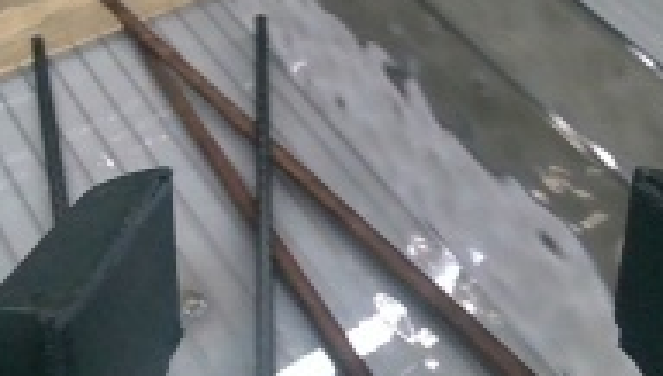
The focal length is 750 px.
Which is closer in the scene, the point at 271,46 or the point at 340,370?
the point at 340,370

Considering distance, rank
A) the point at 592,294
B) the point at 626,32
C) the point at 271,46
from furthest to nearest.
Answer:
the point at 626,32 → the point at 271,46 → the point at 592,294

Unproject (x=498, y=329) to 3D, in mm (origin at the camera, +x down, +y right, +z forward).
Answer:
(41, 49, 219)

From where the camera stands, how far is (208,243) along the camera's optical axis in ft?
0.752

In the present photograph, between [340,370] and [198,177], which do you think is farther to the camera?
[198,177]

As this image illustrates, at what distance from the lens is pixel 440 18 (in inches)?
7.41

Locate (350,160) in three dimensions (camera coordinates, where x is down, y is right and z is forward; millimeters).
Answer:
(-9, 6, 251)

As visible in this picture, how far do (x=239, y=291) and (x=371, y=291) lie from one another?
0.039 m

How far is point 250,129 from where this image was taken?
0.254 m

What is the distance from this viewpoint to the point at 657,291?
9.2 cm

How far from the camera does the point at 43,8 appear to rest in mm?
265

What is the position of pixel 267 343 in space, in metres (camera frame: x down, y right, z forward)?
(0.043, -0.018, 0.211)

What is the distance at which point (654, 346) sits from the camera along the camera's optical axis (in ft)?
0.304

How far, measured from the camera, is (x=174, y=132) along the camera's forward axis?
0.829 feet

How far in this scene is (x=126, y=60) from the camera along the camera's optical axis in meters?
0.269

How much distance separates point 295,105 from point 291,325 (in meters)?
0.083

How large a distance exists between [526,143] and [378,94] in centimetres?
6.0

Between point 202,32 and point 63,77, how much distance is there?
53 mm

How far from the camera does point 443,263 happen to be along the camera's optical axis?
0.754 ft

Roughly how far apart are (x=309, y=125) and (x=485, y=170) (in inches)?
3.07

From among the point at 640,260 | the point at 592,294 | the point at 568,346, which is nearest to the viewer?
the point at 640,260

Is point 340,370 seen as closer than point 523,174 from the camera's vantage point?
No
